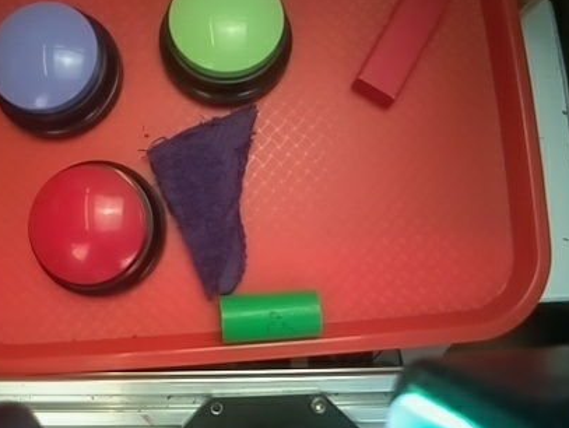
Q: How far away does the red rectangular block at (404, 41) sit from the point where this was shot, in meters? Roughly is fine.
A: It's about 0.33 metres away.
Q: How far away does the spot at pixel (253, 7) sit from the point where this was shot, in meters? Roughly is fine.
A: It's about 0.29 metres away.
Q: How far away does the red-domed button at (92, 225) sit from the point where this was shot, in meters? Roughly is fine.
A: It's about 0.26 metres away.
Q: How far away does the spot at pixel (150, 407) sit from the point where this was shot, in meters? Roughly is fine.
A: It's about 0.27 metres away.
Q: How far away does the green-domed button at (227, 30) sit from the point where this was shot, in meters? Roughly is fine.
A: It's about 0.29 metres away.
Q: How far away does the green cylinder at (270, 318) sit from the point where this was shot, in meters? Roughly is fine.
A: It's about 0.28 metres away.
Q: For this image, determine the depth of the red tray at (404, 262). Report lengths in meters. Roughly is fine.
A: Approximately 0.32 metres.
